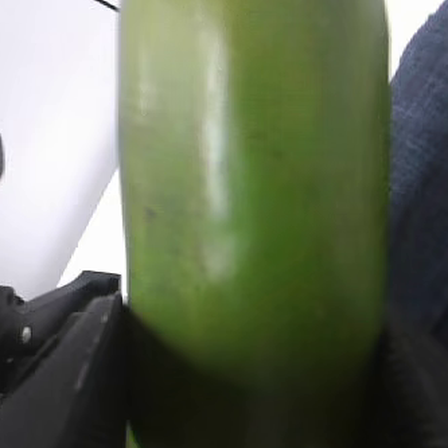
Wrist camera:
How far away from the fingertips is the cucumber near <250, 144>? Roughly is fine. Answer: roughly 5 cm
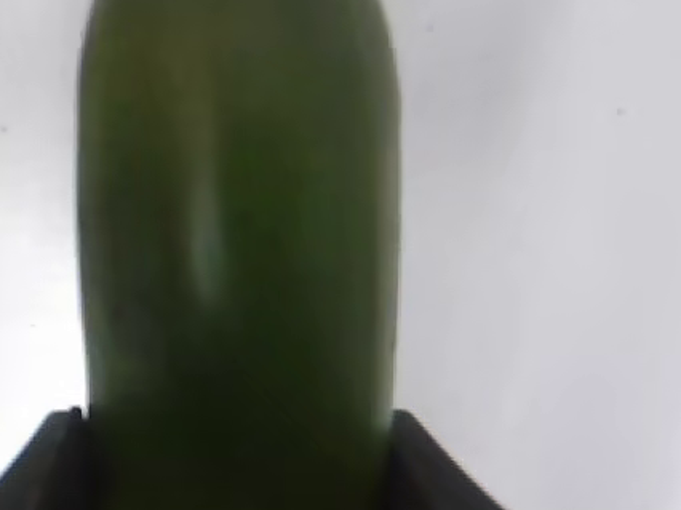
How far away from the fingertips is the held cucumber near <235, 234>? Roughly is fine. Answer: roughly 5 cm
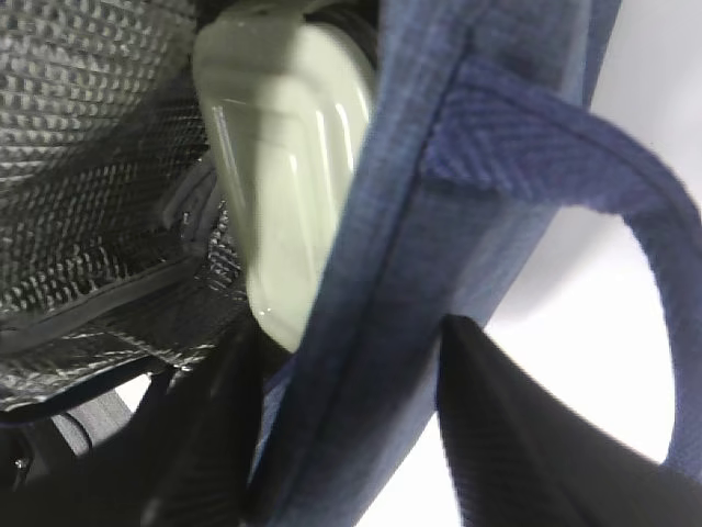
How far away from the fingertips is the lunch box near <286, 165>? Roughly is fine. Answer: roughly 7 cm
